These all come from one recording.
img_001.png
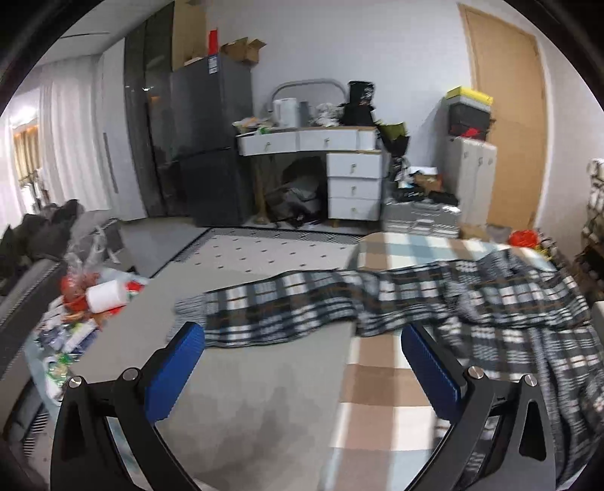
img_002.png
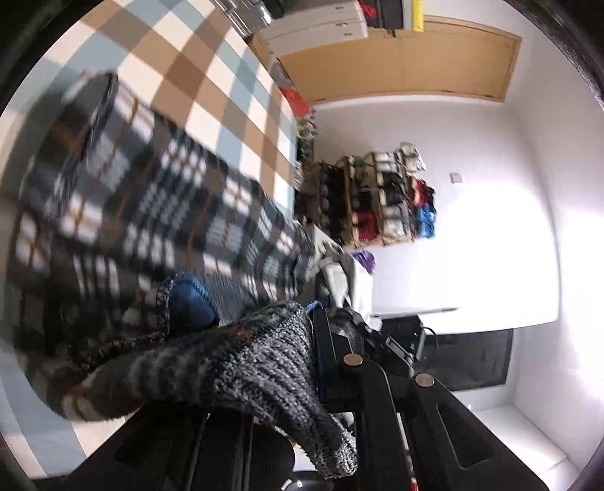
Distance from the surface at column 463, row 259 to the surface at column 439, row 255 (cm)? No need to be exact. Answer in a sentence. Measured in 3D, the distance from the surface at column 439, row 255 to the surface at column 463, row 259 is 18 centimetres.
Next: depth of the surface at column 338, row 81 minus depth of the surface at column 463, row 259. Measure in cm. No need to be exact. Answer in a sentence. The distance from the camera to the surface at column 338, row 81 exceeds that to the surface at column 463, row 259 by 35 centimetres.
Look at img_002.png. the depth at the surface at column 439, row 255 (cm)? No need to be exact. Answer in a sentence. Seen from the camera, the surface at column 439, row 255 lies at a depth of 132 centimetres.
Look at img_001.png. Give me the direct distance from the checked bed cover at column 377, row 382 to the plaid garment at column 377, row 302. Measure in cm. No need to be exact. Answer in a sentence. The segment joining the checked bed cover at column 377, row 382 and the plaid garment at column 377, row 302 has a length of 12 centimetres.
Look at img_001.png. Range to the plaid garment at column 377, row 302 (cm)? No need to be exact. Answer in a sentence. The plaid garment at column 377, row 302 lies at roughly 31 centimetres from the camera.
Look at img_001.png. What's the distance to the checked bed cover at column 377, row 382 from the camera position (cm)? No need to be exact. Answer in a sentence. The depth at the checked bed cover at column 377, row 382 is 23 centimetres.
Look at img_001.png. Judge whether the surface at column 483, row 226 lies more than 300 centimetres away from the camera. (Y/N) N
